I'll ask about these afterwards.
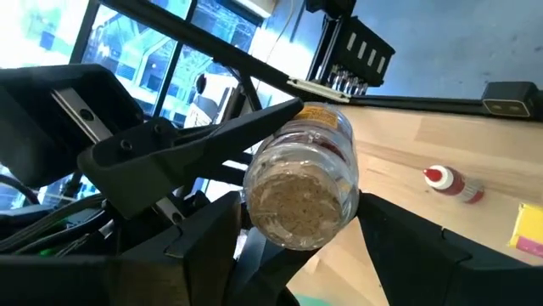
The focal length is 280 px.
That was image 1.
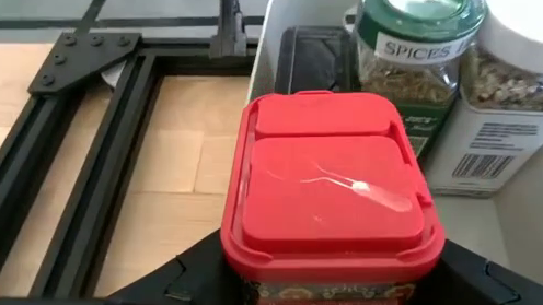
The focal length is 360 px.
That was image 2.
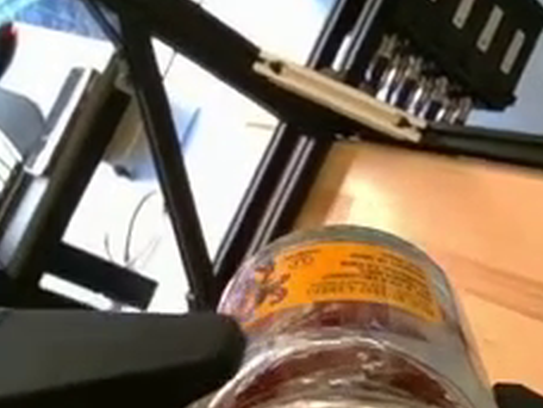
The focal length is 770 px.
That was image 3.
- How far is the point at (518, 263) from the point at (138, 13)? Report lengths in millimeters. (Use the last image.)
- around 345 millimeters
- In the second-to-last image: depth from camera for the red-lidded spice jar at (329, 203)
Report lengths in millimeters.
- around 74 millimeters
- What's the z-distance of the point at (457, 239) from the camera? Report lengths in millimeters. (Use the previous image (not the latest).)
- around 181 millimeters
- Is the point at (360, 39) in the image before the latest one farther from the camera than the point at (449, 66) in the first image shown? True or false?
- false
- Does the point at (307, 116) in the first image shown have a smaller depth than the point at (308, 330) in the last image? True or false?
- false
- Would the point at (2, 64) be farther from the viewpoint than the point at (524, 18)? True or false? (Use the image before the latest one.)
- true
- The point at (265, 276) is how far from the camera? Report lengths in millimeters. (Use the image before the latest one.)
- around 71 millimeters
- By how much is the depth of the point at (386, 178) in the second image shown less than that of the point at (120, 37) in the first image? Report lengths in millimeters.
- 2754 millimeters
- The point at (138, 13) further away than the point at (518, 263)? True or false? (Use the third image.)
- true
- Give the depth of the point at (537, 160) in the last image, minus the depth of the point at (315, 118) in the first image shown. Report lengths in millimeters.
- 440 millimeters
